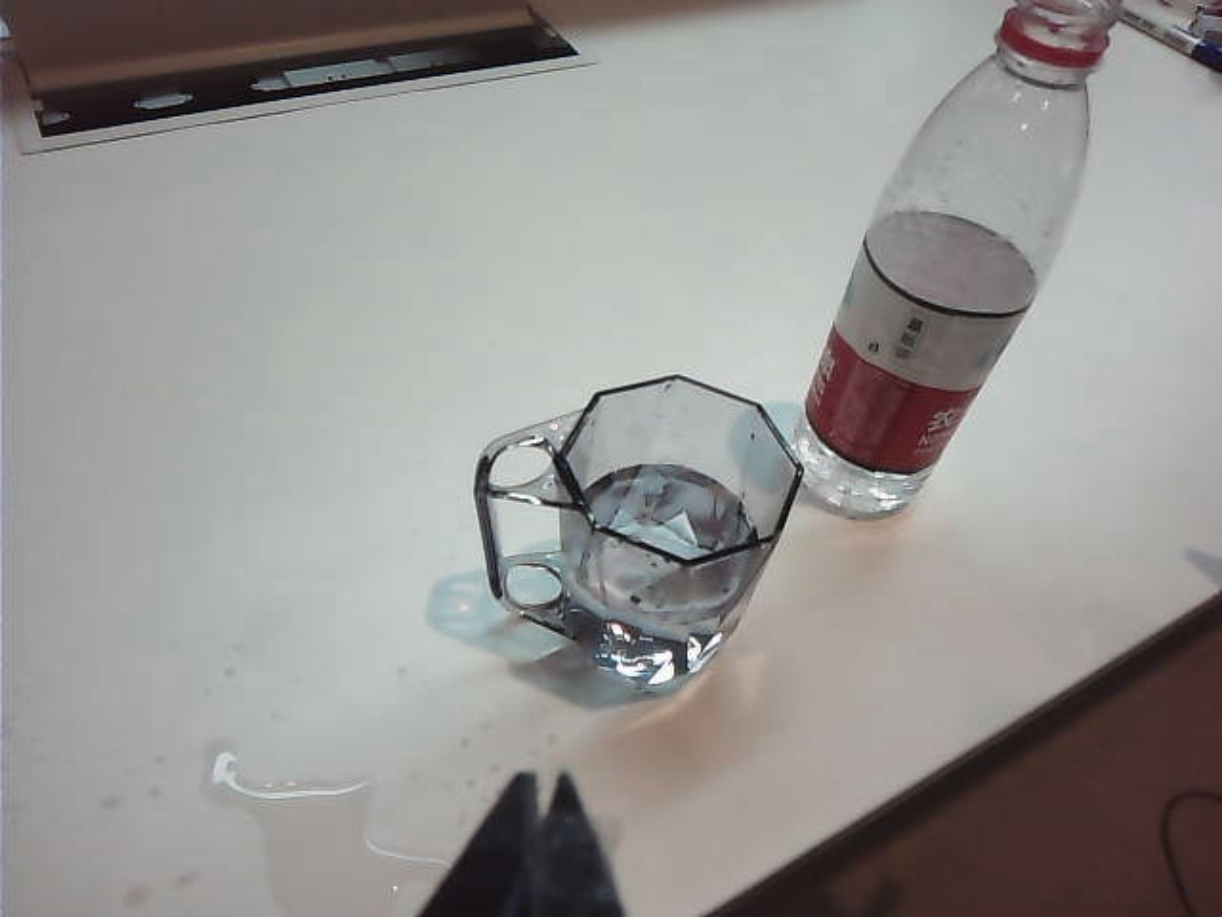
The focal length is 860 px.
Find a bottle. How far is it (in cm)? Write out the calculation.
Position in the image: (965, 230)
Opposite edges: (878, 208), (1037, 287)
Apparent size = √((1037 − 878)² + (287 − 208)²) = 178 px
Real size ≈ 6.4 cm
Distance = focal length × real size ÷ apparent size = 860 × 6.4 ÷ 178 = 30.9 cm
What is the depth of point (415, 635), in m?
0.349
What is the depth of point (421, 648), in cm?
34.6
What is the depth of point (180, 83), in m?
0.601
